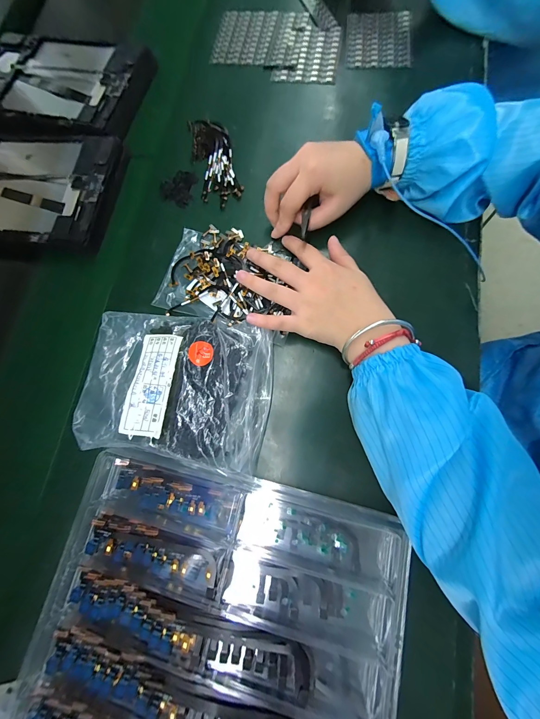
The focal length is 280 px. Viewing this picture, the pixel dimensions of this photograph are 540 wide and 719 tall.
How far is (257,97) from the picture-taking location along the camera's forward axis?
0.364 metres

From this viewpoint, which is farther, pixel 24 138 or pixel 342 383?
pixel 24 138

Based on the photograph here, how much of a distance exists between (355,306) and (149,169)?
0.320 meters

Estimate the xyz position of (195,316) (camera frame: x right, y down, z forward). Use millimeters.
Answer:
(-78, -45, 293)

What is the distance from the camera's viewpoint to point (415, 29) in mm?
365

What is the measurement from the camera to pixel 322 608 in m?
0.213

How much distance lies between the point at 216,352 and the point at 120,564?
19.5 centimetres

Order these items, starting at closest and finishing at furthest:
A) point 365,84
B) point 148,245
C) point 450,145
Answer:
point 450,145 → point 148,245 → point 365,84

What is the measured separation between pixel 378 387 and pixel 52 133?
494 millimetres

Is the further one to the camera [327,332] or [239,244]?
[239,244]

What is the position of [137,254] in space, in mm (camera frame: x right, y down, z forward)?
(-152, -121, 322)

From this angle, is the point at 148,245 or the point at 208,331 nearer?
the point at 208,331

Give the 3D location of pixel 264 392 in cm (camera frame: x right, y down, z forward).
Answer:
(-0.5, 3.1, 26.5)

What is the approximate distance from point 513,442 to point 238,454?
0.213 meters

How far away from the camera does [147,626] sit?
0.705 ft

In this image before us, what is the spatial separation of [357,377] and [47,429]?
3.038 ft

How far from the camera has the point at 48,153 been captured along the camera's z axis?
0.348 meters

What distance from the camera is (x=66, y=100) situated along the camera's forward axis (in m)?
0.374

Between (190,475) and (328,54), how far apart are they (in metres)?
0.540

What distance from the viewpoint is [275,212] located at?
11.58 inches

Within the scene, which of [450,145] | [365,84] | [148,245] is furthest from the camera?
[365,84]

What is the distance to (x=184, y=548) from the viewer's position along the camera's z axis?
0.768 feet

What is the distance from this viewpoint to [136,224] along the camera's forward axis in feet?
1.089
